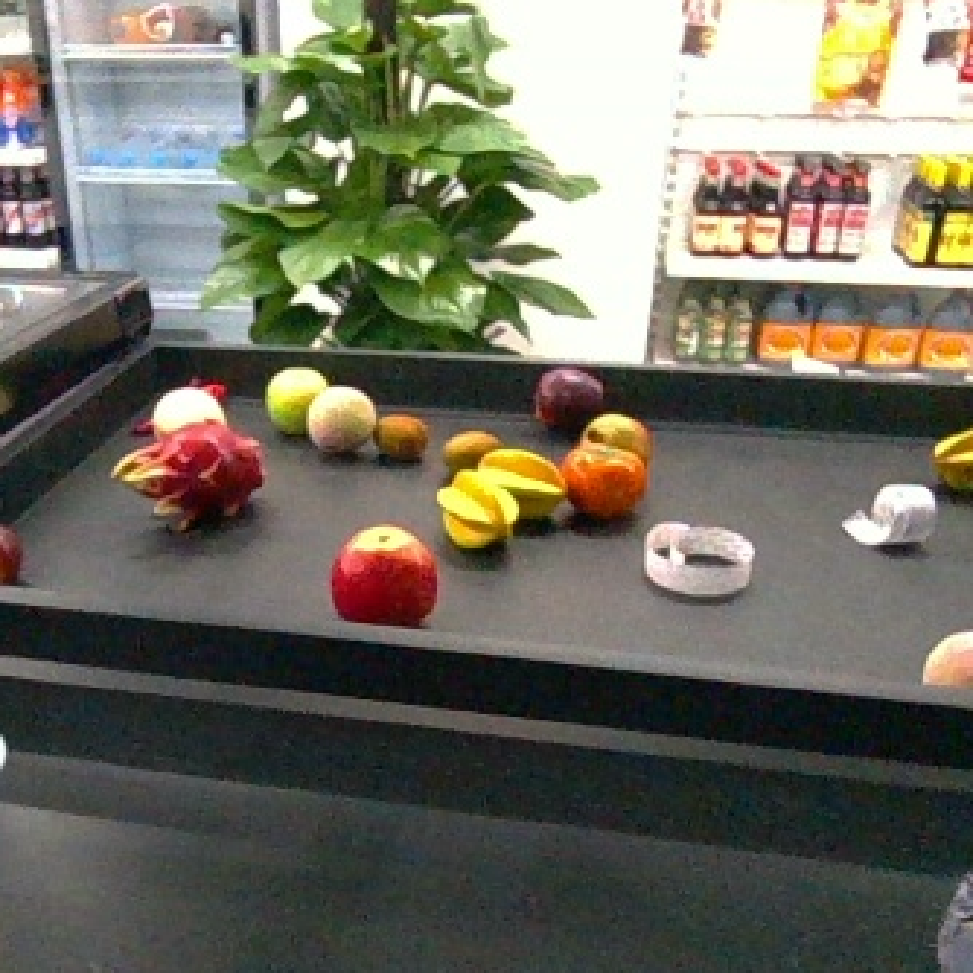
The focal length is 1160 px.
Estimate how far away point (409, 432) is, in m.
1.38
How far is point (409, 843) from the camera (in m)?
0.78
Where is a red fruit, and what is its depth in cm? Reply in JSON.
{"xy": [566, 397], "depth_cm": 144.6}
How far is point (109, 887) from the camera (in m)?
0.75
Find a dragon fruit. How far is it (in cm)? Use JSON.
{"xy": [199, 470], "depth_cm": 121.5}
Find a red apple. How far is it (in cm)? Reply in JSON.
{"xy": [385, 584], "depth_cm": 100.5}
